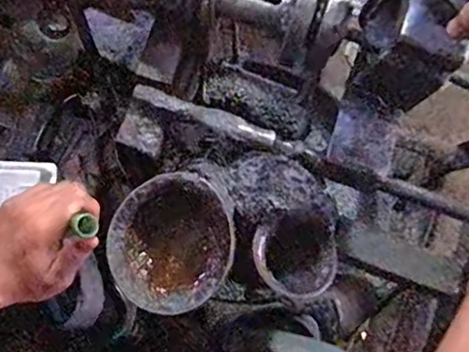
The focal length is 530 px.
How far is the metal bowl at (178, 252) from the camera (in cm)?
49.8
